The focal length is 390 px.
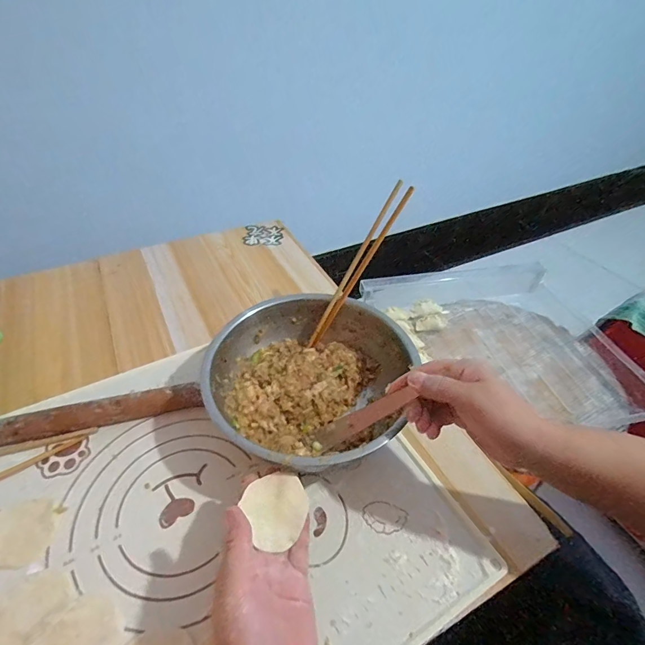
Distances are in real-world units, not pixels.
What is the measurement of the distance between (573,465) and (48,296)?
27.77 inches

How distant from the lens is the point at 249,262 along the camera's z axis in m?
0.701

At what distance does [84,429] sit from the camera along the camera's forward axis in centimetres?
43.8

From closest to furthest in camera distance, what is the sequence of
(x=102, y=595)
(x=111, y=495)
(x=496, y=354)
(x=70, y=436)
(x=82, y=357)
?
(x=102, y=595) < (x=111, y=495) < (x=70, y=436) < (x=82, y=357) < (x=496, y=354)

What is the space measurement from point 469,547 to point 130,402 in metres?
0.381

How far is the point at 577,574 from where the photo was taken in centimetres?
42.5

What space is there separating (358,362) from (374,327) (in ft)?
0.157

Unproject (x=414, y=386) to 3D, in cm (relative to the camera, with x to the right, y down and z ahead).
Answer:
(7.9, 5.5, 33.7)

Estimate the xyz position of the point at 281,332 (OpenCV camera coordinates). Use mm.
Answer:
(-54, 13, 513)

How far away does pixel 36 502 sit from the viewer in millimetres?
378

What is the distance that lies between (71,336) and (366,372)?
0.414 m

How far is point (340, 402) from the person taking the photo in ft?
1.504

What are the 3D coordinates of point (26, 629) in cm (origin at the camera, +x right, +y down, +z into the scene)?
(-23.2, 24.1, 30.7)

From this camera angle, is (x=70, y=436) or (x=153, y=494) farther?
(x=70, y=436)

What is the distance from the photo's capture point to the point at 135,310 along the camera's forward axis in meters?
0.588

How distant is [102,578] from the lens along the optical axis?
1.104 ft

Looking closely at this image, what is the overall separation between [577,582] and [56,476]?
1.842 feet

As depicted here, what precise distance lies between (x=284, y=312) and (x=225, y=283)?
0.622 feet

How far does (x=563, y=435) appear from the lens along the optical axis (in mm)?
295

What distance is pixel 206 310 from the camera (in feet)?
1.959

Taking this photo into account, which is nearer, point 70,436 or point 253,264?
point 70,436

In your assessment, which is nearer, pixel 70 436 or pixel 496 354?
pixel 70 436

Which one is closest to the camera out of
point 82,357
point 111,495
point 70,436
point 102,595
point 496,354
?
point 102,595
